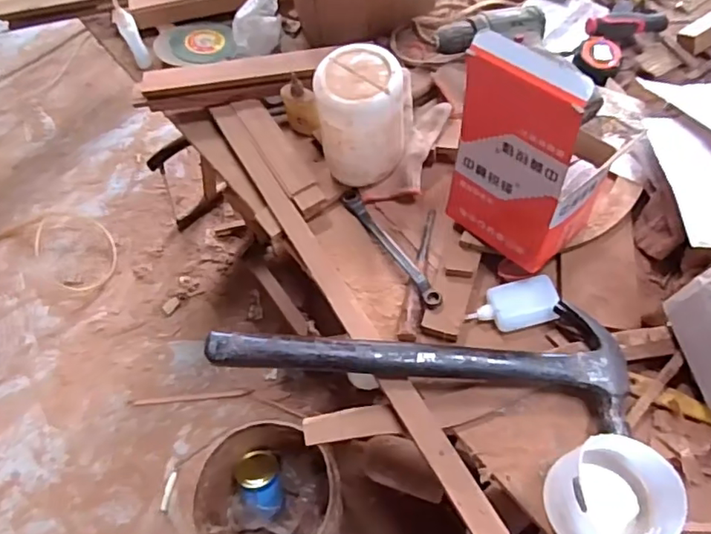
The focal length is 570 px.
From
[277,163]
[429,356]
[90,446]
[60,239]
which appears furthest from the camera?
[60,239]

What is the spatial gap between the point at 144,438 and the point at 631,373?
43.03 inches

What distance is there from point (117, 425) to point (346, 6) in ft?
3.373

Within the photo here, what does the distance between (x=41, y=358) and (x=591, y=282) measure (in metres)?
1.328

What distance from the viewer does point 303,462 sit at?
1.195 m

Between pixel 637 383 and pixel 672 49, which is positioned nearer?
pixel 637 383

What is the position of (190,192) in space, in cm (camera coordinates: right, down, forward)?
(-46.7, -21.2, 160.5)

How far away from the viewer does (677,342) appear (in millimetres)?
575

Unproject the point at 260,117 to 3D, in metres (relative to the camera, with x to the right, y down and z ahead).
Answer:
(-0.128, -0.200, 0.761)

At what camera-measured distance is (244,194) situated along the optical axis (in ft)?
2.417

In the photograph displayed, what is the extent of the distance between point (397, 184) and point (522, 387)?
0.276 metres

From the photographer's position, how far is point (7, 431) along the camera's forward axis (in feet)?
4.316

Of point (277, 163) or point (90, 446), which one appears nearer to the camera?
point (277, 163)

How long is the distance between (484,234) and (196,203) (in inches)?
44.00

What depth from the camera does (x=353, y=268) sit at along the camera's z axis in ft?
2.248

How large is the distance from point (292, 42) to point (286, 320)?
72.1 cm

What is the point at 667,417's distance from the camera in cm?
56.0

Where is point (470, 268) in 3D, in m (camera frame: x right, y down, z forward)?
(0.128, 0.001, 0.638)

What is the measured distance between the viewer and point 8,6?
0.865 meters

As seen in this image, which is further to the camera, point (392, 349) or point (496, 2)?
point (496, 2)

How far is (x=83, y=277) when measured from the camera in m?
1.514

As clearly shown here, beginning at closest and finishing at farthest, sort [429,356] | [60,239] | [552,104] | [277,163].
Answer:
[552,104]
[429,356]
[277,163]
[60,239]

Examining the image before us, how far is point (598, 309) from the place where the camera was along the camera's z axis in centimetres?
61.2
